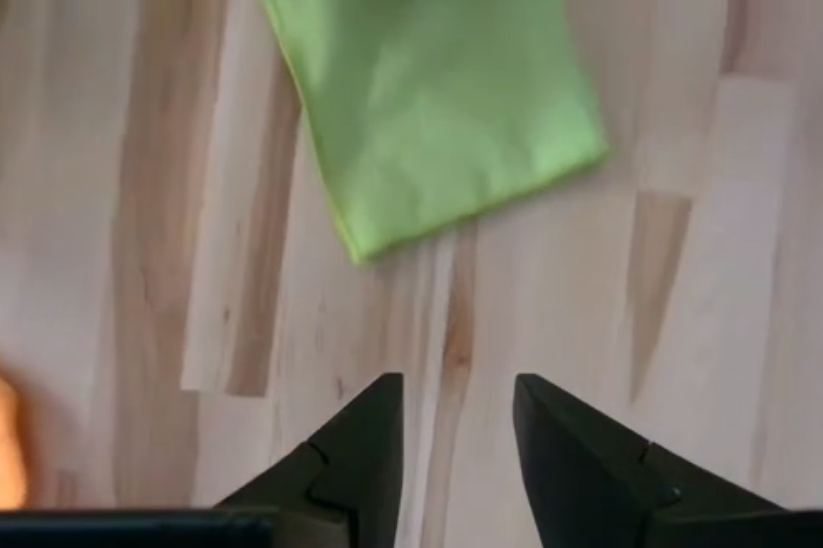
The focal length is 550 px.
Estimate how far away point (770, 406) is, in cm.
29.9
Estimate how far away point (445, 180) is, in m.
0.287
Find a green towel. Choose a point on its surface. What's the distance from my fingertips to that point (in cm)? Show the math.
Where the fingertips would meet: at (468, 401), depth ≈ 11.0 cm
Green towel: at (445, 93), depth ≈ 28.5 cm
Forward = object depth - fingertip depth = 28.5 - 11.0 = 17.5 cm
Right of the fingertips ≈ 0.4 cm
Down from the fingertips ≈ -13.2 cm
Total distance = √(forward² + right² + down²) = √(17.5² + 0.4² + (-13.2)²) = 21.9 cm
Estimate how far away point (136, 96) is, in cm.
27.7
